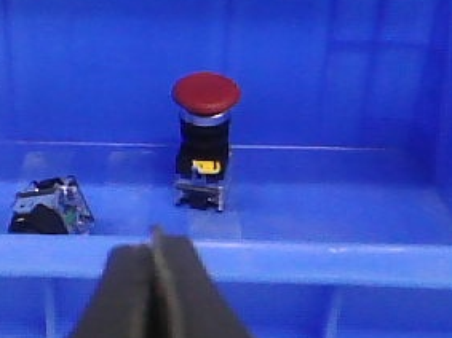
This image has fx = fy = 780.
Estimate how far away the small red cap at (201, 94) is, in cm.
41.9
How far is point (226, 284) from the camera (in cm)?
18.2
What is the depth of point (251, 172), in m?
0.480
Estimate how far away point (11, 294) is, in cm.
18.6
